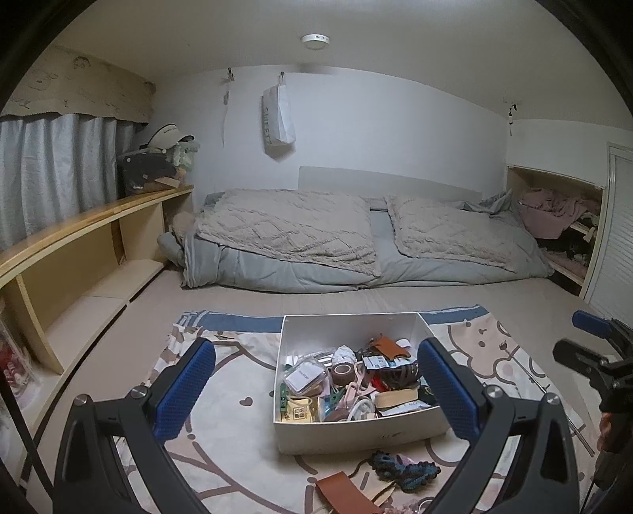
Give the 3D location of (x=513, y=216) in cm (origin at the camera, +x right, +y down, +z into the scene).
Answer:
(130.2, -35.1, 115.9)

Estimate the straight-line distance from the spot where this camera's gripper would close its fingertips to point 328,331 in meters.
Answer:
0.409

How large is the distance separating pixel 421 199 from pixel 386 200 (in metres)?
0.188

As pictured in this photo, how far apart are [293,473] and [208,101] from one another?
4.779ft

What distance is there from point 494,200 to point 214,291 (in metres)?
1.666

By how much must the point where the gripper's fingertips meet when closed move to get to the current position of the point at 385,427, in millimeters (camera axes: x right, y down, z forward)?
(104, 192, 156)

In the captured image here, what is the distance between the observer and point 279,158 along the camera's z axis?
1121mm

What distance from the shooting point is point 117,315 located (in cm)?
56.2

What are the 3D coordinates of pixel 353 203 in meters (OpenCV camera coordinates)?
(0.181, -0.308, 1.083)

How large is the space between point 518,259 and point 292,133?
4.335 feet

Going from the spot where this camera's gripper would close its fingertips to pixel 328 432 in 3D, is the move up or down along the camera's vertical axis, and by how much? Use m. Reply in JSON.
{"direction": "down", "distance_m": 0.190}

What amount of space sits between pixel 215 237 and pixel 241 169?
1.698 feet

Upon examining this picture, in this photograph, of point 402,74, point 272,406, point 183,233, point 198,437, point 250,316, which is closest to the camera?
point 198,437

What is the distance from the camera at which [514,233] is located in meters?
1.057

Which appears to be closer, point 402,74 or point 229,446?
point 229,446

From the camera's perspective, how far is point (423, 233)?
3.164ft

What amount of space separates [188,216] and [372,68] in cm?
118.2

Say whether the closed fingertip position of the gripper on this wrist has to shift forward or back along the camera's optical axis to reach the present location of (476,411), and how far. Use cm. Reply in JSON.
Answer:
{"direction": "back", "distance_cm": 7.4}

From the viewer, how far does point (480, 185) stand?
1236 mm

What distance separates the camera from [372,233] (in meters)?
1.068

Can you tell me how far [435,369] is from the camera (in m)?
0.088

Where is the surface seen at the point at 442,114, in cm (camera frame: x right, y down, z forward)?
(74.9, -90.8, 104.5)

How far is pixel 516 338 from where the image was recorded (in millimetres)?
558

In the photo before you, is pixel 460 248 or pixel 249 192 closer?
pixel 460 248

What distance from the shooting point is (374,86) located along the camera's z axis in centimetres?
97.7

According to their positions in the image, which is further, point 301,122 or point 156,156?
point 301,122

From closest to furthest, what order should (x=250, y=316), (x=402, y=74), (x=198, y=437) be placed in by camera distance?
(x=198, y=437) → (x=250, y=316) → (x=402, y=74)
